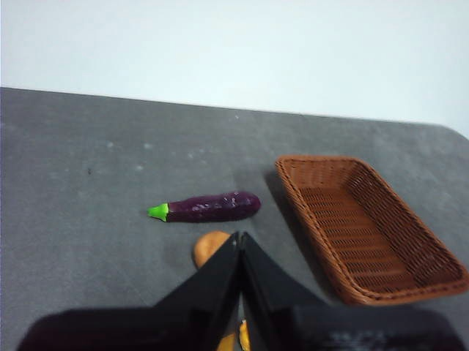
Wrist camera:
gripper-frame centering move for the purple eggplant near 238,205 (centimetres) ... 0.3 left / 14.6 down
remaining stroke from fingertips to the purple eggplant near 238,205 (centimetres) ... 34.2
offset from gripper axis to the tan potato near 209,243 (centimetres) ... 3.8 left / 14.8 down
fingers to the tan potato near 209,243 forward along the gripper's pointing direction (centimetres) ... 23.8
